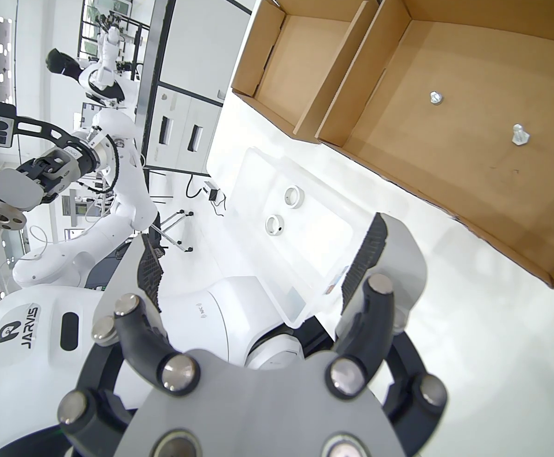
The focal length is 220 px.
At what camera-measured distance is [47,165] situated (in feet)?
0.918

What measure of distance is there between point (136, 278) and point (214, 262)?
8.683 feet

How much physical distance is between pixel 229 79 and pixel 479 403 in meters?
1.154

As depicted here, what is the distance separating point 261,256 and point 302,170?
0.200 meters

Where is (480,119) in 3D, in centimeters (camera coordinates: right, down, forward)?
(23.7, -12.7, 24.9)

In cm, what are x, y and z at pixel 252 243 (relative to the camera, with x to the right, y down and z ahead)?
(-6.1, 3.5, 49.0)

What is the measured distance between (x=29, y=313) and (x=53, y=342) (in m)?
0.067

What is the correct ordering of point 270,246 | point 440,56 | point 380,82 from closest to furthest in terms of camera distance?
point 440,56 < point 380,82 < point 270,246

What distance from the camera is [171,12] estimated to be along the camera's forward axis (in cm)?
66.8

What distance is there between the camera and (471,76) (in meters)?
0.252

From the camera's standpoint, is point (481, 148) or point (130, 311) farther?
point (481, 148)

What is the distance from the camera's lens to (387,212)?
1.103 ft

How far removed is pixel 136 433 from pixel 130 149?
0.524 m

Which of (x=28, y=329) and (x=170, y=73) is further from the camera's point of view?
(x=170, y=73)

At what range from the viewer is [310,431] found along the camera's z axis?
0.158ft

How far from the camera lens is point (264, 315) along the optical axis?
501 millimetres

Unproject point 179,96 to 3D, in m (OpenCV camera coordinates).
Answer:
(-0.390, -0.518, 0.830)

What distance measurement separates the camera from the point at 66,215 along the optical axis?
14.786 feet

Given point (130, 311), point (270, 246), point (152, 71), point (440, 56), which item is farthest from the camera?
point (152, 71)

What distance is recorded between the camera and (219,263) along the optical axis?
2501mm

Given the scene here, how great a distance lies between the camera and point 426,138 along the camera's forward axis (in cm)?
29.3

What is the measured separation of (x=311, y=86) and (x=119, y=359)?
20.27 inches

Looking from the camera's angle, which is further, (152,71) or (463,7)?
(152,71)
